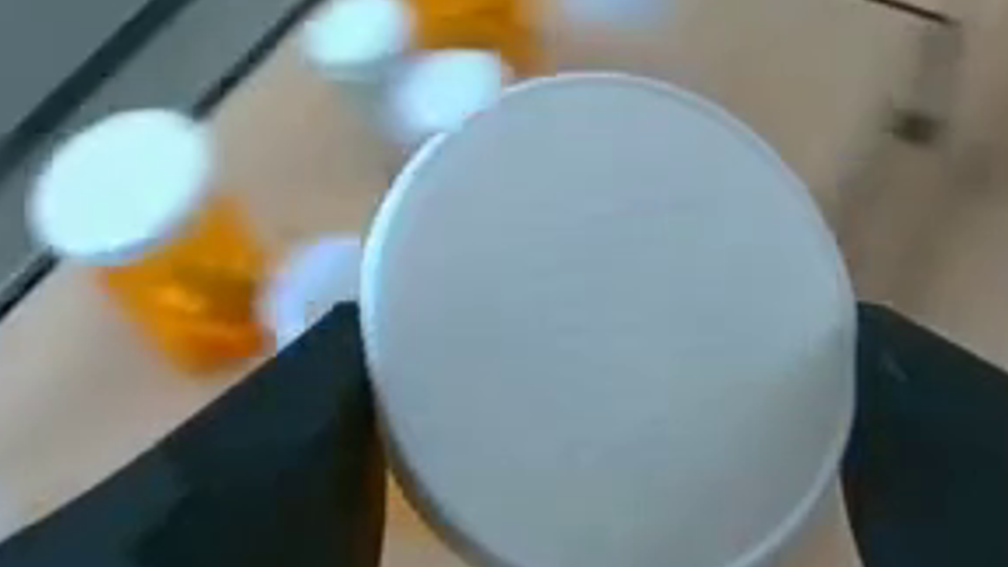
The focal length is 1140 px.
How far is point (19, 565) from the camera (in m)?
0.060
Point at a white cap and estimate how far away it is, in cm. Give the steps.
Location: (124, 183)
Opposite edges: (36, 236), (209, 137)
Size in pixels = √((209 - 36)² + (236 - 137)²) = 199 px
Actual size ≈ 4.7 cm
Distance from the camera = focal length · actual size / size in pixels = 1140 · 4.7 / 199 = 26.9 cm
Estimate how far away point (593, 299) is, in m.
0.094
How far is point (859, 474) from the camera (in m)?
0.097
